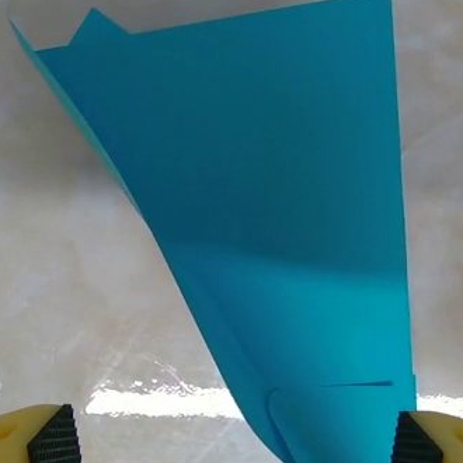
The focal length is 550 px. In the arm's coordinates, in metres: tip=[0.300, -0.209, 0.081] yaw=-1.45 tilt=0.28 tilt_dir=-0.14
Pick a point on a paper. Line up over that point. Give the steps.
Paper: at (246, 131)
Where the gripper would land: (222, 334)
Gap right in the picture ~ 0.005 m
Gap up in the picture ~ 0.051 m
Picture right, in the arm's axes = (cos(yaw), sin(yaw)) = (cos(-1.45), sin(-1.45)) = (0.121, -0.993)
Picture up, in the arm's axes = (-sin(yaw), cos(yaw)) = (0.993, 0.121)
Move = gap right * picture right + gap up * picture up = 0.005 * (0.121, -0.993) + 0.051 * (0.993, 0.121) = (0.051, 0.001) m
Goal = tip + move = (0.300, -0.209) + (0.051, 0.001) = (0.351, -0.208) m
Length of the move = sqrt(0.051**2 + 0.001**2) = 0.051 m
Lined up to begin with (within 0.02 m)? 0.051 >= 0.02, so no
